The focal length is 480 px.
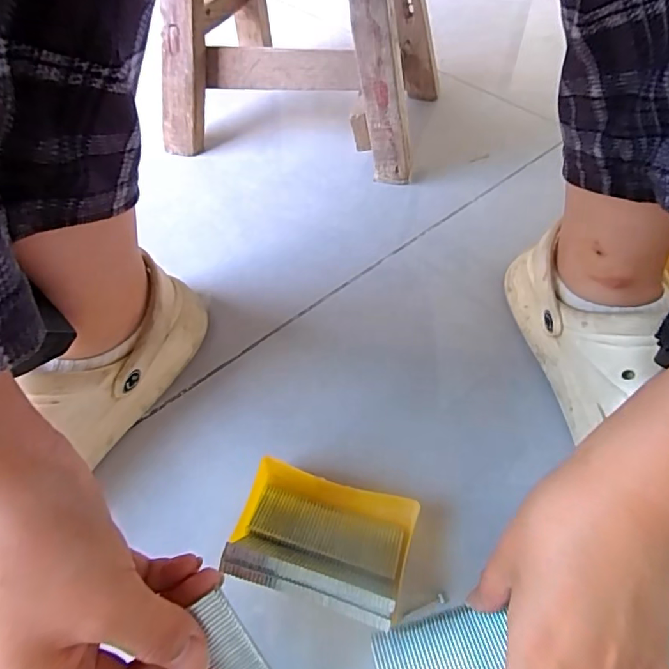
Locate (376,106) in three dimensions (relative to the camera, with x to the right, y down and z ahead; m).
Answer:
(0.039, -0.213, 0.442)

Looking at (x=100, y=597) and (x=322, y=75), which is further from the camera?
(x=322, y=75)

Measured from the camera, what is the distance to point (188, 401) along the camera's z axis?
33.6cm

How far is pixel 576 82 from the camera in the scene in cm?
21.2

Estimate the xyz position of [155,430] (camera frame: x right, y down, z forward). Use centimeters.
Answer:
(-12.0, 6.4, 32.2)

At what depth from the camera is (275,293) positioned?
0.40 m

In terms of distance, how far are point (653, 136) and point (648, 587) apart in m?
0.18

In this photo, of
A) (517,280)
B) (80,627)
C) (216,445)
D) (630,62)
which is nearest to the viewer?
(80,627)

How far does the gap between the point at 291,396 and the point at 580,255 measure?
0.21 meters

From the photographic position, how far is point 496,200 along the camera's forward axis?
0.47m

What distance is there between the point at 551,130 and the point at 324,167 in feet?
0.82

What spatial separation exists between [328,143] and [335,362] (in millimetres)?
293

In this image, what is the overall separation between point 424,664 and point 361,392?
6.47 inches

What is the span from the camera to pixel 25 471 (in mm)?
160

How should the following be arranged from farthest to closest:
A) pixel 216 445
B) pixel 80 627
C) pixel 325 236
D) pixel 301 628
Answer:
pixel 325 236 > pixel 216 445 > pixel 301 628 > pixel 80 627

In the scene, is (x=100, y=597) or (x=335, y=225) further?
(x=335, y=225)

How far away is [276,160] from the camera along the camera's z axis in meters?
0.52

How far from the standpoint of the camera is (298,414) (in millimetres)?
328

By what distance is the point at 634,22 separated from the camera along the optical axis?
17.2cm

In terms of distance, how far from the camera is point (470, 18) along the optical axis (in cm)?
88.1

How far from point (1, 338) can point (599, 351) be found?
295 millimetres

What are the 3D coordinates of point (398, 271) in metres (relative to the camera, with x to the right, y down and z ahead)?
(0.056, -0.055, 0.415)
